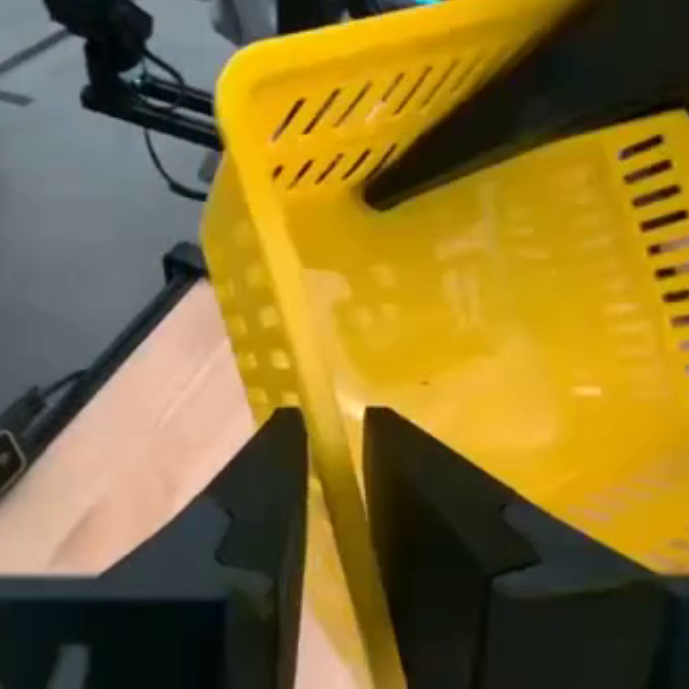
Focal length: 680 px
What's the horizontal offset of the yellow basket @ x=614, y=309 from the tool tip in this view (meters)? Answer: right: 0.092 meters
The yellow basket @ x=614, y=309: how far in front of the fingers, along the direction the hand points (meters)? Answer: 0.096 meters
